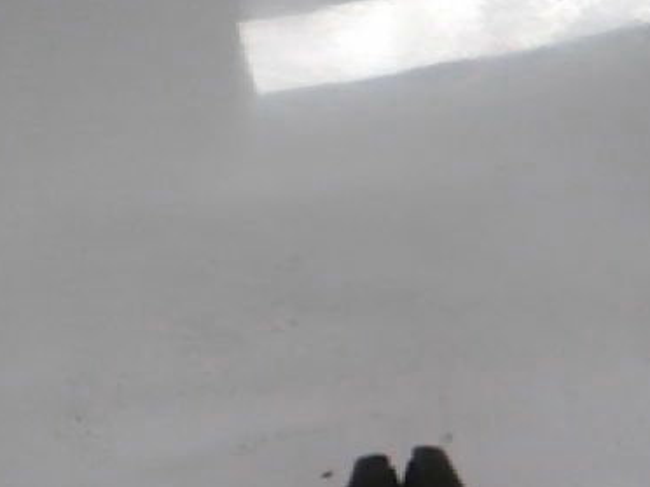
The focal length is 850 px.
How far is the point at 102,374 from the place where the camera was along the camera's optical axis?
0.17 meters

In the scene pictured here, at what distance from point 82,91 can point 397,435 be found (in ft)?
0.31

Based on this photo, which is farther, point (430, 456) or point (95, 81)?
point (95, 81)

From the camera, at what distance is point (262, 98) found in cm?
17.4

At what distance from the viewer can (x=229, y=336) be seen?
0.544 ft

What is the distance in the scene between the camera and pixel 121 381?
167 mm

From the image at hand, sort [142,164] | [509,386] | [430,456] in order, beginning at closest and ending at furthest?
[430,456] < [509,386] < [142,164]

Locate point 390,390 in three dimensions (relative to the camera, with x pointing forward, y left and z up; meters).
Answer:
(0.158, -0.012, -0.027)

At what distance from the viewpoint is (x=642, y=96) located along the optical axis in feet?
0.53

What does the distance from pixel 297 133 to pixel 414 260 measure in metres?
0.04

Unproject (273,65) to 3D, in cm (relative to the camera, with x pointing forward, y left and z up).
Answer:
(17.6, 1.0, 3.6)

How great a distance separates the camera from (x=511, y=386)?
155 mm

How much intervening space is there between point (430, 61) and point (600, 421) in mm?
77

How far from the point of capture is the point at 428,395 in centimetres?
15.7

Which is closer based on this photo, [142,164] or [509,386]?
[509,386]

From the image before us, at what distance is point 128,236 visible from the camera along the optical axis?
173 mm

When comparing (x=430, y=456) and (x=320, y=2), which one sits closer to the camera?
(x=430, y=456)

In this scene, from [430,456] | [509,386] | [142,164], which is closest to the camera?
[430,456]

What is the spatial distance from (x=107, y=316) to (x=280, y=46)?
6.4cm

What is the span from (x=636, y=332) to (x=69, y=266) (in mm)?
110

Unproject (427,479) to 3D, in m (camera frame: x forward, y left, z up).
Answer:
(0.101, -0.012, -0.028)

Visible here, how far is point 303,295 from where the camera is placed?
16.5 cm

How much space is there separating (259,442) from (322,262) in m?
0.04
